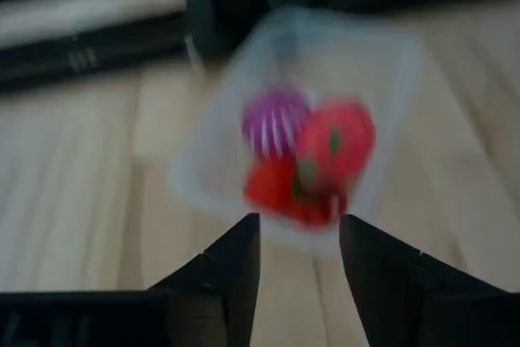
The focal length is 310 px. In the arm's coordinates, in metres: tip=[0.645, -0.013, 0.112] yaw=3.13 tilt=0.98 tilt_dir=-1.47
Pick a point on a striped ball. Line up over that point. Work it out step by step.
Striped ball: pixel (276, 112)
Going straight down, the gripper lands at: (314, 303)
Gap right in the picture ≈ -0.015 m
Gap up in the picture ≈ 0.114 m
Picture right, in the arm's axes = (cos(yaw), sin(yaw)) = (cos(3.13), sin(3.13)) = (-1.000, 0.012)
Picture up, in the arm's axes = (-sin(yaw), cos(yaw)) = (-0.012, -1.000)
Move = gap right × picture right + gap up × picture up = -0.015 × (-1.000, 0.012) + 0.114 × (-0.012, -1.000) = (0.014, -0.114) m
New position = tip + move = (0.645, -0.013) + (0.014, -0.114) = (0.659, -0.127) m
Length of the move = √(0.014² + (-0.114)²) = 0.115 m
Lined up to begin with (within 0.02 m)? 0.115 ≥ 0.02, so no
